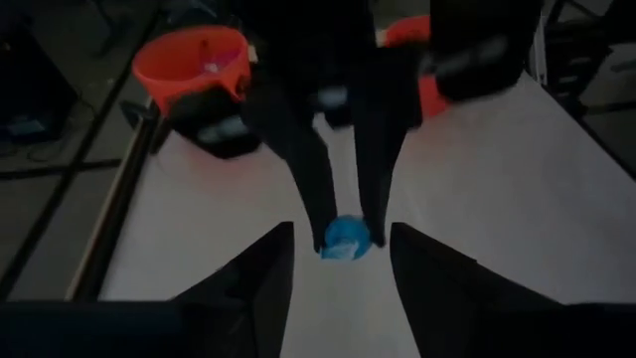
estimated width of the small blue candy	1.9 cm
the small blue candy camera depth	13.9 cm
